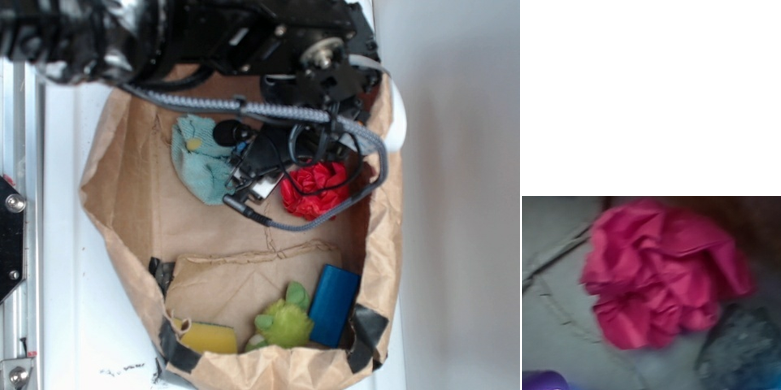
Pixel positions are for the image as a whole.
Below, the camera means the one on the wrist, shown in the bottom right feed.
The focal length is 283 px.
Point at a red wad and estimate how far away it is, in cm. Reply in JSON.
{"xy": [662, 272], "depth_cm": 8.8}
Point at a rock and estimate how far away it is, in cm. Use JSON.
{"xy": [743, 352], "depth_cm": 10.4}
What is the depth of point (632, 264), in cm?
9.3
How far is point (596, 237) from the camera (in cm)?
8.4
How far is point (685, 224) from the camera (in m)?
0.089
